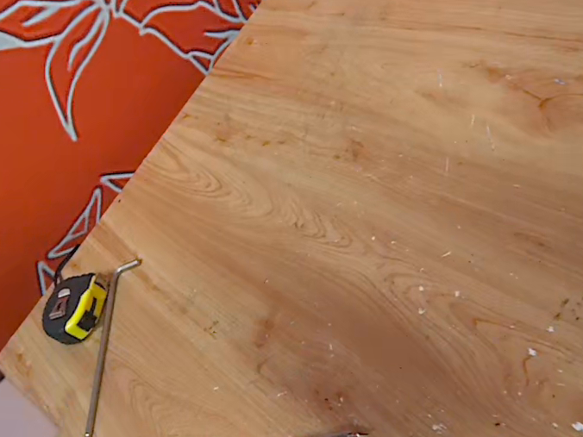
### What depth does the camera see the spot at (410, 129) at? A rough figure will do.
21 inches

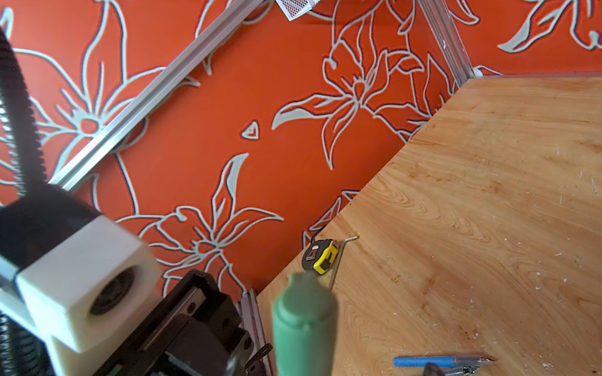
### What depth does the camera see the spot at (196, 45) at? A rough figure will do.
23 inches

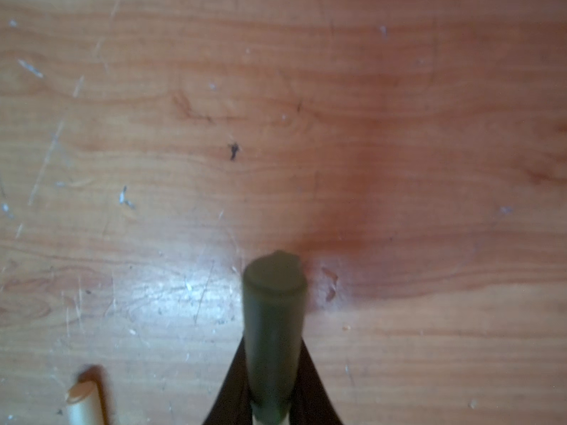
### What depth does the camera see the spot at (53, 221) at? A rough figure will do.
4 inches

